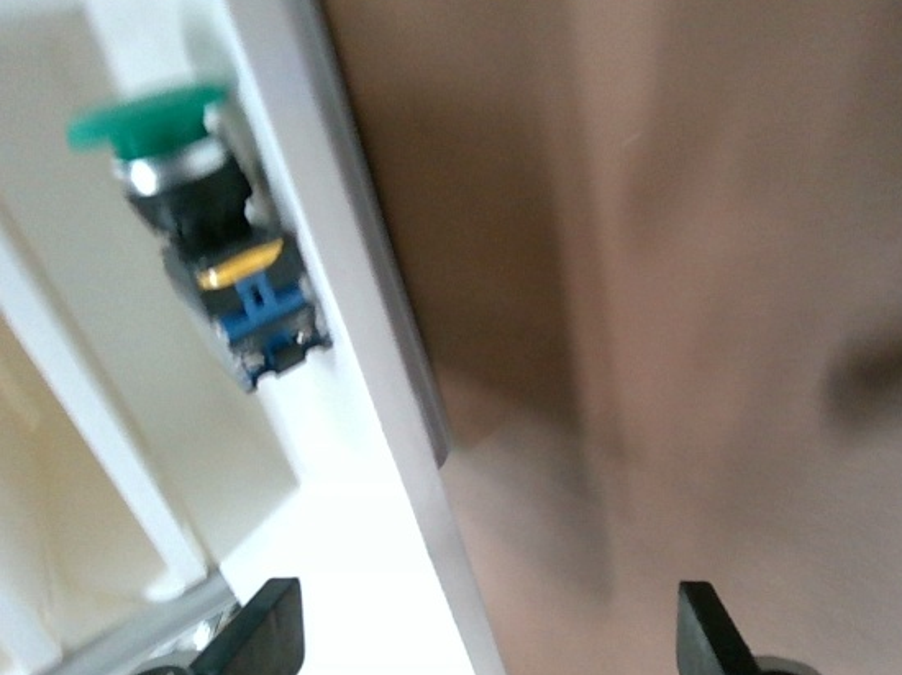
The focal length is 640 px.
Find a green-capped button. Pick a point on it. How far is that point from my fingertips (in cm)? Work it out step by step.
Where the fingertips would meet: at (490, 615), depth ≈ 16.4 cm
Green-capped button: at (154, 123), depth ≈ 19.7 cm
Forward = object depth − fingertip depth = 19.7 − 16.4 = 3.3 cm
Right of the fingertips ≈ -10.7 cm
Down from the fingertips ≈ -14.1 cm
Total distance = √(forward² + right² + down²) = √(3.3² + (-10.7)² + (-14.1)²) = 18.0 cm
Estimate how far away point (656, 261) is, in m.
0.18
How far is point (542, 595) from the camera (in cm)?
37.9
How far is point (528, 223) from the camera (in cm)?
22.7
